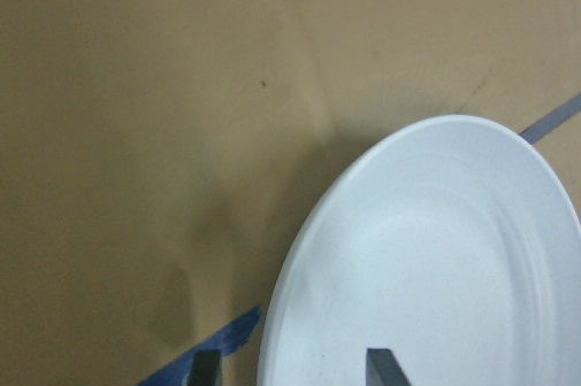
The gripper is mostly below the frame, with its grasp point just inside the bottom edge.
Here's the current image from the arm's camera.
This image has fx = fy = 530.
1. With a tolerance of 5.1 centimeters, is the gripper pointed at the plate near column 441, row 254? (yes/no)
No
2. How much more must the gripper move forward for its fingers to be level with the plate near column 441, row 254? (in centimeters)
About 8.6 centimeters
